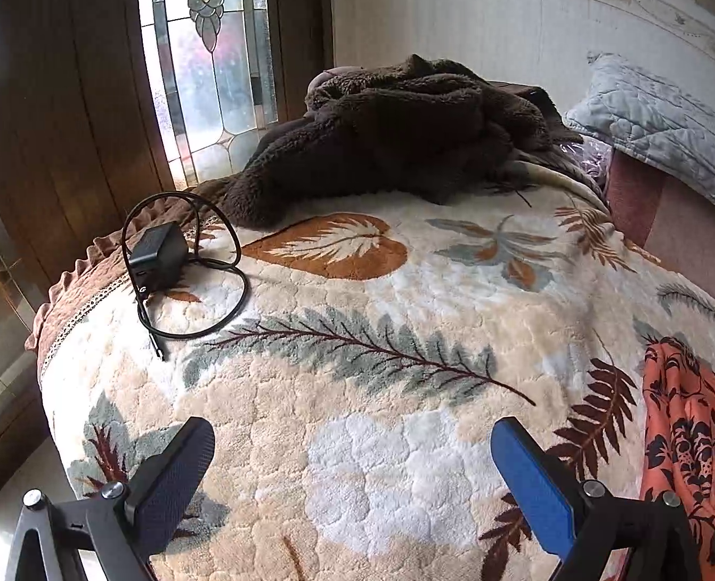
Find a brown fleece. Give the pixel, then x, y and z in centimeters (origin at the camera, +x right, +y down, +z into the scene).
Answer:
(395, 130), at (4.6, -19.7, 36.6)

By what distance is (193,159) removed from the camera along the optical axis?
2.337 ft

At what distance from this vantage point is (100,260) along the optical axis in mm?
336

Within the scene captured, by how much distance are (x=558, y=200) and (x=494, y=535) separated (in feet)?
1.533

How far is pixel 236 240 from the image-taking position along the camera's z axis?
0.317 meters

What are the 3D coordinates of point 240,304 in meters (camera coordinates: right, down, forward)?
(-0.095, 0.010, 0.255)

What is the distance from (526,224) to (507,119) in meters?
0.237

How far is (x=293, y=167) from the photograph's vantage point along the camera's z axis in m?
0.333

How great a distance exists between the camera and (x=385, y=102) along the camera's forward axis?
34.9 centimetres

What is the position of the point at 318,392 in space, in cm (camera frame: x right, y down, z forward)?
(-2.4, 6.4, 19.9)

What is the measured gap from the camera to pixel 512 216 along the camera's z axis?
382mm

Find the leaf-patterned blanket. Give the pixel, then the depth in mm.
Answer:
(352,386), 204 mm

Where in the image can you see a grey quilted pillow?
(672, 135)

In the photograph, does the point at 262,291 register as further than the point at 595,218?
No

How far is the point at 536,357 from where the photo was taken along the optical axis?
20.8 centimetres

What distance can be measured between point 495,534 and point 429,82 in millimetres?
522

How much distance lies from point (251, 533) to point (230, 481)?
3.4 cm

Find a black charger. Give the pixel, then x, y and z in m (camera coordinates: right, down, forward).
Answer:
(157,258), at (-0.173, -0.032, 0.246)

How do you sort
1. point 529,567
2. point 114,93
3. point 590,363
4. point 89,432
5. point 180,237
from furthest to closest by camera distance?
point 114,93, point 180,237, point 590,363, point 89,432, point 529,567

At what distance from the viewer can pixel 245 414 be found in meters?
0.185

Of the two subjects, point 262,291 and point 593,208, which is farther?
point 593,208
